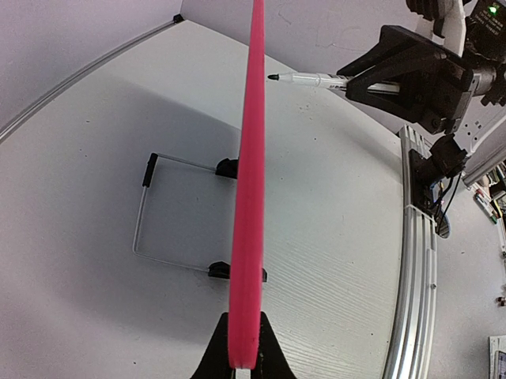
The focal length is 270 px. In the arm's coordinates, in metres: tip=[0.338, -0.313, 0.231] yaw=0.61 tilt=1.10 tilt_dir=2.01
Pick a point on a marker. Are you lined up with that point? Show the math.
Marker: at (322, 80)
Where the gripper would land if lowered vertically: (187, 341)
Gap right in the picture ≈ 0.046 m
Gap up in the picture ≈ 0.142 m
Picture right, in the arm's axes = (cos(yaw), sin(yaw)) = (cos(0.61), sin(0.61)) = (0.820, 0.573)
Picture up, in the arm's axes = (-sin(yaw), cos(yaw)) = (-0.573, 0.820)
Move = gap right × picture right + gap up × picture up = 0.046 × (0.820, 0.573) + 0.142 × (-0.573, 0.820) = (-0.044, 0.143) m
Goal = tip + move = (0.338, -0.313) + (-0.044, 0.143) = (0.294, -0.170) m
Length of the move = √((-0.044)² + 0.143²) = 0.150 m
Lined up (within 0.02 m)? 0.150 ≥ 0.02, so no
